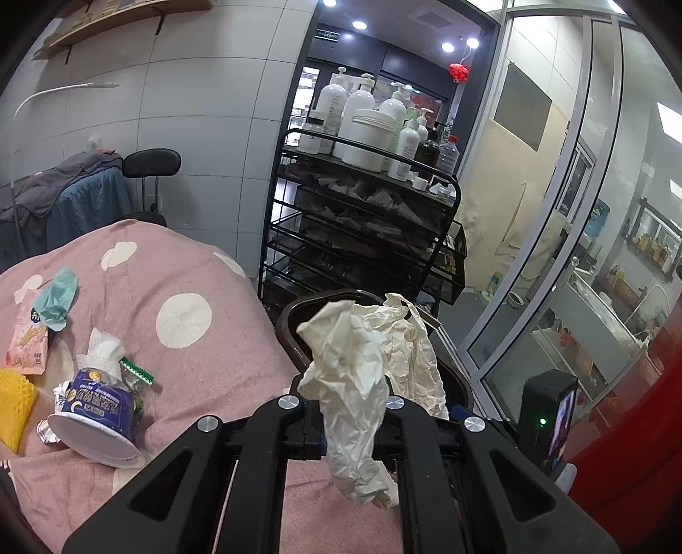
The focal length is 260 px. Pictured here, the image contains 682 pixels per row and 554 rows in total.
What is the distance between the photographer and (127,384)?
18.1cm

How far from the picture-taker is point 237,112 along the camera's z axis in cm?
91.5

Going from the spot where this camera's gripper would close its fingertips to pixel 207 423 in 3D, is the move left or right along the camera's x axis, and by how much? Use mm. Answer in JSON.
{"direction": "left", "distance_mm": 41}

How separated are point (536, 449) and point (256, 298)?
1.195 ft

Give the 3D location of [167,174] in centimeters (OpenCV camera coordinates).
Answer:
(-77.0, -49.0, 89.0)

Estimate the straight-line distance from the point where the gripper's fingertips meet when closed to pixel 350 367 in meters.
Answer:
0.048

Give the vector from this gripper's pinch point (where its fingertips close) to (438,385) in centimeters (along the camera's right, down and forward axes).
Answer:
(5.9, 2.6, 1.3)

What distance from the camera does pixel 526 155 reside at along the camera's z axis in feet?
4.171

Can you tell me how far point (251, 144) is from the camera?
3.369 feet

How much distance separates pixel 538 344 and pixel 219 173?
165.8 centimetres

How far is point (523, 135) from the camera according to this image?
118.5 centimetres

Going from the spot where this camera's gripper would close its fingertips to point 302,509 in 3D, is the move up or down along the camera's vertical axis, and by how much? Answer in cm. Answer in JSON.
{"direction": "down", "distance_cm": 11.7}

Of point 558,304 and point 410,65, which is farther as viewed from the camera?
point 410,65

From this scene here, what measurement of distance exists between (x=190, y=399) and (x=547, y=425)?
26.9 centimetres

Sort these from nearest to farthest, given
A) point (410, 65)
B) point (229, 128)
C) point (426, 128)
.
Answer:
point (426, 128) < point (229, 128) < point (410, 65)

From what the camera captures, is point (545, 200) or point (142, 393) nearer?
point (142, 393)

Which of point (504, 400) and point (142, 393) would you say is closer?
point (142, 393)

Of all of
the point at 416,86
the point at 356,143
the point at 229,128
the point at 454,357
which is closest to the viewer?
the point at 356,143

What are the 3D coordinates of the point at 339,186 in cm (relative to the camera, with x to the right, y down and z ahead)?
(-0.7, -24.5, 61.6)

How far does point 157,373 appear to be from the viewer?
200 mm

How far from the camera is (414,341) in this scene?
15.3 centimetres

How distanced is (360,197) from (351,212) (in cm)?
5.8

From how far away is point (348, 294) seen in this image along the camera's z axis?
46.6cm

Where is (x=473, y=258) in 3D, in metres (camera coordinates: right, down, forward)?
(0.961, -0.204, 1.738)

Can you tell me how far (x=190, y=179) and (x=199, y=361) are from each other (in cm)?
117.8

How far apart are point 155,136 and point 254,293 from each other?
1.141 m

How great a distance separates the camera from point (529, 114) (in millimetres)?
1089
